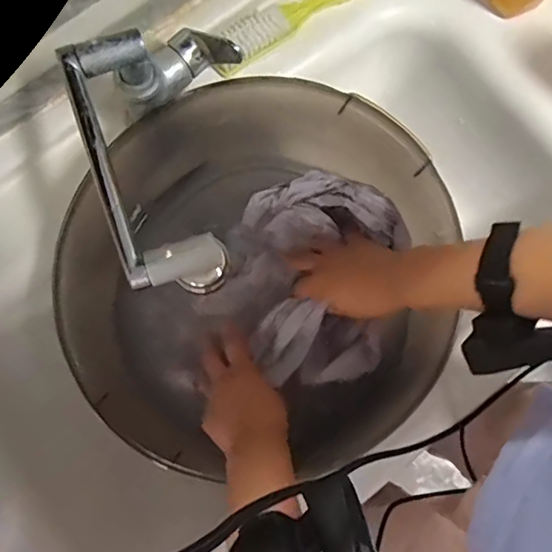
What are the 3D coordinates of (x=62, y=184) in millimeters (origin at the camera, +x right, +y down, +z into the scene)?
(-230, -98, 558)

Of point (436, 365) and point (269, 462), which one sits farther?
point (436, 365)

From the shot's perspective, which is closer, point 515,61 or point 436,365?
point 436,365

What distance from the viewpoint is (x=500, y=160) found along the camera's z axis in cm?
58.8

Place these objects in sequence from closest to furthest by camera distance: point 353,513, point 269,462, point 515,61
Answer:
point 353,513
point 269,462
point 515,61

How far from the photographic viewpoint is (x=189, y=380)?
0.547 m

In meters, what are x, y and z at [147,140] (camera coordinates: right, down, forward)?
(-0.128, -0.135, 0.515)

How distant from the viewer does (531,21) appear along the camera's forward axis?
0.571m

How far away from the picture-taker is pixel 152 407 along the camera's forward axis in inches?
20.14

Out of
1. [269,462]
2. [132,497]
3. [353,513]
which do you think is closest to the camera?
[353,513]

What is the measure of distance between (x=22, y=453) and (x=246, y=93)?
1.441 ft

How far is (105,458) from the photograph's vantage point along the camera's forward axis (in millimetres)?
626

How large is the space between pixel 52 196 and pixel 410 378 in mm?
420

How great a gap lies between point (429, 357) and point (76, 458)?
414mm

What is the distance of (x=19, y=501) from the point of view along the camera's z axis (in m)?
0.515

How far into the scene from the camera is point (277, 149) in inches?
22.01

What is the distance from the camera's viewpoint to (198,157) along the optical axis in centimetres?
55.0

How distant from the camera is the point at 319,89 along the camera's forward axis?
0.457 metres

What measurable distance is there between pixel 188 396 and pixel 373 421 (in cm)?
19.0

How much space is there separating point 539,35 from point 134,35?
444mm

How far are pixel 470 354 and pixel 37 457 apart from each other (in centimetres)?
46.3

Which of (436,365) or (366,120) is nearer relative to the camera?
(366,120)

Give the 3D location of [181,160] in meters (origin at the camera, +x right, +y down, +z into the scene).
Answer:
(-0.099, -0.122, 0.544)
